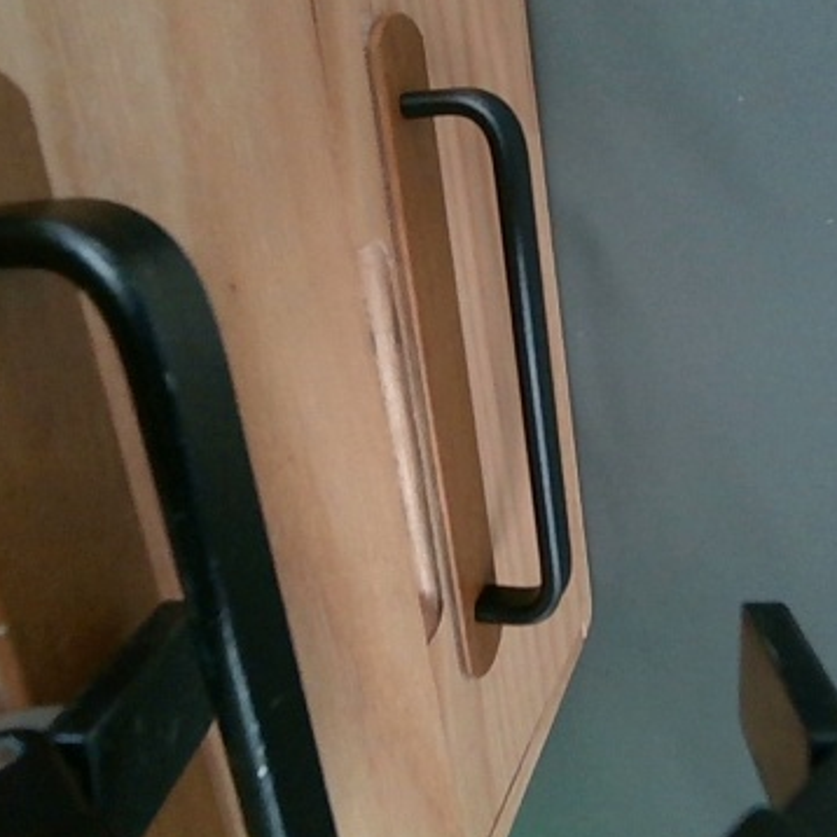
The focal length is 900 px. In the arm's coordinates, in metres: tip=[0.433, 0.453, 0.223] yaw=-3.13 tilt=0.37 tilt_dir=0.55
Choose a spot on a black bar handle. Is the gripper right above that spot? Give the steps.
Black bar handle: at (209, 447)
Where the gripper would land: (687, 258)
Offset right in the image ≈ -0.019 m
Offset up in the image ≈ 0.046 m (measured in the arm's xy plane; from this camera angle, the point appears below the landing spot)
Image right, in the arm's axes = (cos(yaw), sin(yaw)) = (cos(-3.13), sin(-3.13)) = (-1.000, -0.012)
Image up, in the arm's axes = (-sin(yaw), cos(yaw)) = (0.012, -1.000)
Move = offset right · image right + offset up · image up = -0.019 · (-1.000, -0.012) + 0.046 · (0.012, -1.000) = (0.020, -0.046) m
Goal = tip + move = (0.433, 0.453) + (0.020, -0.046) = (0.453, 0.407) m
Length of the move = √(0.020² + (-0.046)²) = 0.050 m
Lined up (within 0.02 m)? 0.050 ≥ 0.02, so no
